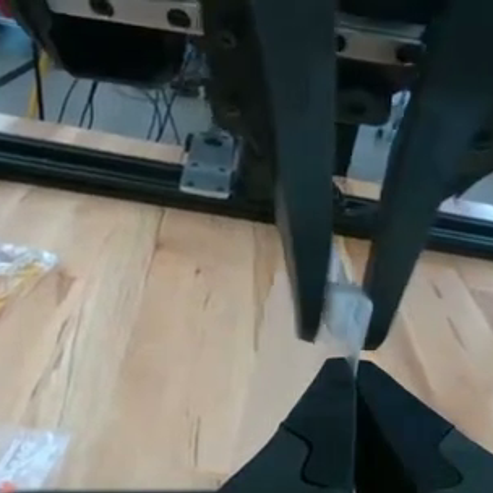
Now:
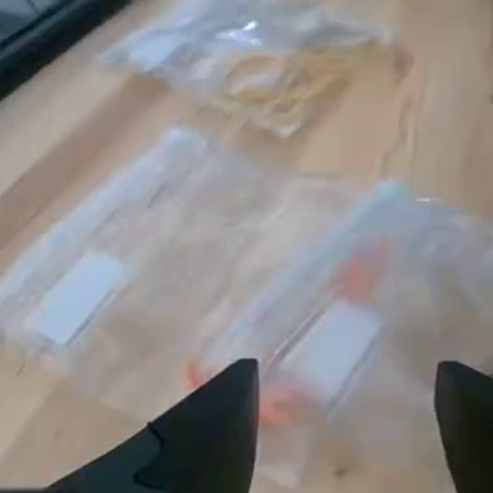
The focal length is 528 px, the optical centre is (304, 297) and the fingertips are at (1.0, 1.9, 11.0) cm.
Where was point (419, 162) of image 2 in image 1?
[73, 384]
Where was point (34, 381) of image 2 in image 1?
out of view
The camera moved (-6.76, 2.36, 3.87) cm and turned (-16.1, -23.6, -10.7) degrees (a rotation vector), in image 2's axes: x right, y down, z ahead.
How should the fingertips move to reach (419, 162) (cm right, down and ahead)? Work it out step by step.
Same point in image 1: (73, 384)
Lens distortion: small
Corrected for the turn = (73, 384) rotated by (16.1, 23.6, 10.7) degrees = (306, 211)
Disparity in x = 306 − 419 = -113 px
Pixels from centre = 306 − 304 = 2 px
Depth = (focal length × move right − pixels from centre × move ahead) ÷ disparity = (528 × (-6.76) − 2 × 3.87) ÷ (-113) = (-3569.28 − 7.74) ÷ (-113) = -3577.02 ÷ (-113) = 31.7 cm
Right of the camera = (x − centre x) × depth ÷ focal length = (419 − 304) × 31.7 ÷ 528 = 6.9 cm
Down from the camera = (y − centre y) × depth ÷ focal length = (162 − 297) × 31.7 ÷ 528 = -8.1 cm
Offset = (right, down, depth) − fingertips = (6.9, -8.1, 31.7) − (1.0, 1.9, 11.0) = (5.9, -10.0, 20.7) cm
If I closed now, would that point be between the fingertips? no
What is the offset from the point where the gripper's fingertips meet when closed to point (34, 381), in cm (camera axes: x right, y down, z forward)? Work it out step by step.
Same point in image 1: out of view, so can't triangulate
Estimated depth ≈ 20.5 cm
Right of the camera = (x − centre x) × depth ÷ focal length = (34 − 304) × 20.5 ÷ 528 = -10.5 cm
Down from the camera = (y − centre y) × depth ÷ focal length = (381 − 297) × 20.5 ÷ 528 = 3.3 cm
Offset = (right, down, depth) − fingertips = (-10.5, 3.3, 20.5) − (1.0, 1.9, 11.0) = (-11.5, 1.4, 9.5) cm
If I closed now, would that point be between the fingertips? no
